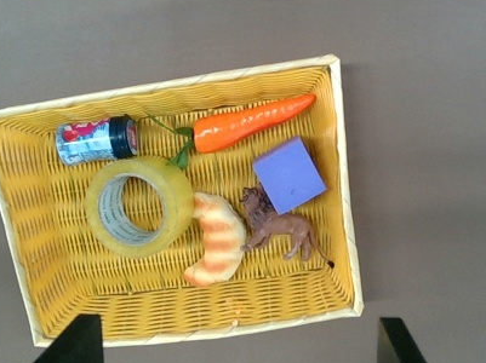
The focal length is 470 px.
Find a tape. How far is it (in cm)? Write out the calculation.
Pixel: (112, 225)
Opposite edges: (88, 220), (193, 193)
Size in pixels = sqrt((193 - 88)^2 + (220 - 193)^2) = 108 px
Real size ≈ 12.1 cm
Distance = focal length * real size / size in pixels = 470 * 12.1 / 108 = 52.7 cm
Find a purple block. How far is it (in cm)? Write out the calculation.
Pixel: (287, 173)
Opposite edges: (274, 149), (303, 202)
Size in pixels = sqrt((303 - 274)^2 + (202 - 149)^2) = 60 px
Real size ≈ 6.5 cm
Distance = focal length * real size / size in pixels = 470 * 6.5 / 60 = 50.9 cm
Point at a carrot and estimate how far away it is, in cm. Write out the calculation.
Pixel: (219, 131)
Opposite edges: (193, 137), (298, 114)
Size in pixels = sqrt((298 - 193)^2 + (137 - 114)^2) = 107 px
Real size ≈ 11.7 cm
Distance = focal length * real size / size in pixels = 470 * 11.7 / 107 = 51.4 cm
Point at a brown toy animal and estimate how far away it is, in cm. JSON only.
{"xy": [266, 222], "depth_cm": 53.8}
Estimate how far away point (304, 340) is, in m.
0.60
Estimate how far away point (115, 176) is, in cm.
51.0
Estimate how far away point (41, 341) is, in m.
0.54
